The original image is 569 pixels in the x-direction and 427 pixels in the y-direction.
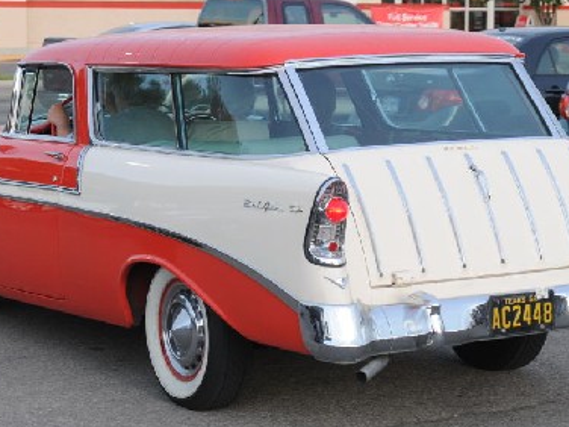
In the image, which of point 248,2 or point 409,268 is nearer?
point 409,268

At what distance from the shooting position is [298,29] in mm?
7300

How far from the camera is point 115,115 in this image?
7.54m

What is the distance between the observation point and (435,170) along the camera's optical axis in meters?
6.54

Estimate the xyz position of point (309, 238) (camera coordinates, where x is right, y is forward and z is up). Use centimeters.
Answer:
(9, 614, -9)

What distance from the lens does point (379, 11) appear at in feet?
124

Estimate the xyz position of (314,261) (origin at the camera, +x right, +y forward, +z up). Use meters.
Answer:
(0.11, 6.13, -0.18)

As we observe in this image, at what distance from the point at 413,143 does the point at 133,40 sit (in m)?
1.58

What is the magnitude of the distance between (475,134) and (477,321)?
1.12 metres

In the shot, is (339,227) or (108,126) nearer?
(339,227)

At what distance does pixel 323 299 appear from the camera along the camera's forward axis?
20.1 ft

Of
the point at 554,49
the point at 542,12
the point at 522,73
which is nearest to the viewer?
the point at 522,73

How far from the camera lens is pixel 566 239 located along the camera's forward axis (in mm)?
6698

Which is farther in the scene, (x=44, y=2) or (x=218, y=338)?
(x=44, y=2)

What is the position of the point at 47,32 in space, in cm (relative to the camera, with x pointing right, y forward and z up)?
(-705, 4850, 539)

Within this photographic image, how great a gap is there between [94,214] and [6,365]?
98cm

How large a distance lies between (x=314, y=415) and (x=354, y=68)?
4.87 feet

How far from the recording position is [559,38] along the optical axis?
54.4 ft

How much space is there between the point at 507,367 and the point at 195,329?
1.62 m

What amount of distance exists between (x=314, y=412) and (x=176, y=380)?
60cm

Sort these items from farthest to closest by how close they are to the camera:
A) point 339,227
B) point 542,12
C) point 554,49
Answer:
point 542,12 → point 554,49 → point 339,227

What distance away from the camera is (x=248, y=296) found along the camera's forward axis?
6.38m

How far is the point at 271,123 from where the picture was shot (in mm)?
6750
